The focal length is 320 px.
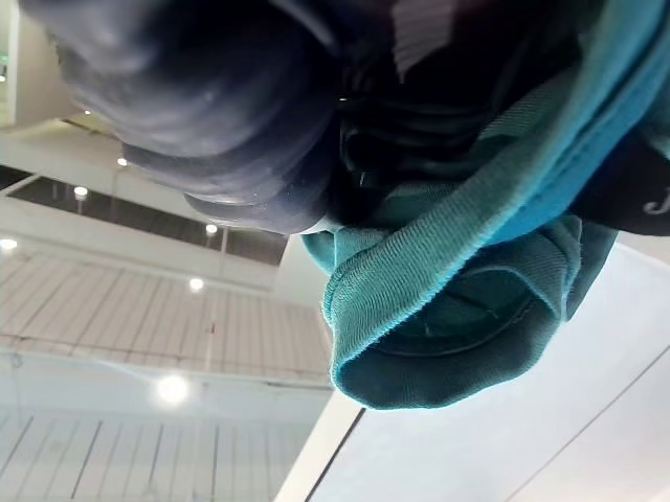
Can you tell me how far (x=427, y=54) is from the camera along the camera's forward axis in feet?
0.239

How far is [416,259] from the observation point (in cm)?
6.2

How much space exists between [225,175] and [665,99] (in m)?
0.116

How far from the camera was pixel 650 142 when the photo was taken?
8.9 centimetres

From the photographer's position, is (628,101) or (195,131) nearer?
(195,131)

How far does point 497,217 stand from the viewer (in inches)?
3.05

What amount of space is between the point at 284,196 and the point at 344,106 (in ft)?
0.104

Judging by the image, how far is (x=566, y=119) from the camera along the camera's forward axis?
0.212 feet

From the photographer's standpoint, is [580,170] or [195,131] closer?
[195,131]

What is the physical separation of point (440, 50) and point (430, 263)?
0.051m

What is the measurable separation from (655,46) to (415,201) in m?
0.057

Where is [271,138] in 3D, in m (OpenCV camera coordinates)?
(-0.010, -0.021, 0.054)

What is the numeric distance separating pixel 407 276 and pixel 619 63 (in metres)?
0.059

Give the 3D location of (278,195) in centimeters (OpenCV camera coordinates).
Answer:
(-1.0, -1.4, 6.7)

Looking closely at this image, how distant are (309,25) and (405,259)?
1.72 inches

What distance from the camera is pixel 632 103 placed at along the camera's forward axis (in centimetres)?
6.9

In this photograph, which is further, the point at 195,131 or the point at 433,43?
the point at 433,43

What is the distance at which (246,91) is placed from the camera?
1.82 inches

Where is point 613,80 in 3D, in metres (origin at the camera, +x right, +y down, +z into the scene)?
(0.058, -0.037, 0.063)

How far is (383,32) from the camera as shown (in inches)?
2.61

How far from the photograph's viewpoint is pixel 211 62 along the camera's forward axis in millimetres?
43
